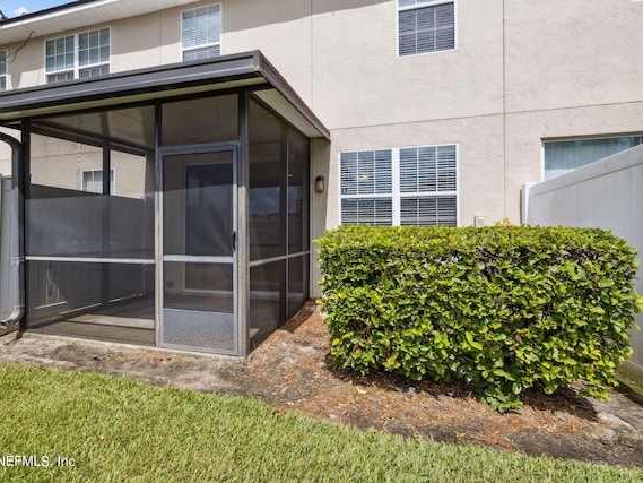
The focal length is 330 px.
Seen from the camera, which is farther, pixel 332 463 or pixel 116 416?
pixel 116 416

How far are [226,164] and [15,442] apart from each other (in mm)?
2827

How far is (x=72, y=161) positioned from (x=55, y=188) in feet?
1.44

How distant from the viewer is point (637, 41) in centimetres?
476

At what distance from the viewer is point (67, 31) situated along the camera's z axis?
7117 millimetres

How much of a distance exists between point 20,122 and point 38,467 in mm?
4606

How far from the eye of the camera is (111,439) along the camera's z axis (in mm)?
2228

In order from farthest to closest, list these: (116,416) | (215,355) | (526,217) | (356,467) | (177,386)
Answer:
(526,217), (215,355), (177,386), (116,416), (356,467)

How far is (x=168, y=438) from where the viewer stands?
7.39ft

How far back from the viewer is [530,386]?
2813 millimetres

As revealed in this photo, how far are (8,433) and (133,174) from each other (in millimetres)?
3133

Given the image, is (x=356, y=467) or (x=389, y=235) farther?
(x=389, y=235)

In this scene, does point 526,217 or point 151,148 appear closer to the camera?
point 151,148

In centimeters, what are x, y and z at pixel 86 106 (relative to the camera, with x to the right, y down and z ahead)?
(-297, -170, 413)

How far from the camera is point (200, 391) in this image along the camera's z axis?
2.99 meters

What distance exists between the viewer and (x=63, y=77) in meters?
7.16

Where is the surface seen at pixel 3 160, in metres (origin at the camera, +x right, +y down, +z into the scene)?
(-7.29, -1.87, 7.45)

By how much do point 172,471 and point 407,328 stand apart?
2.04m

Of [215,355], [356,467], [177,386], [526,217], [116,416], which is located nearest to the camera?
[356,467]

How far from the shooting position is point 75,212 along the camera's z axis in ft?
14.8

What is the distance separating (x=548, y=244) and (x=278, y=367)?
2791mm

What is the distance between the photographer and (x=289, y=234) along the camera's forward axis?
196 inches

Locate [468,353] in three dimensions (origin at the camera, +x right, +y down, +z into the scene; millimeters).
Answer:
(1268, 968, 2932)
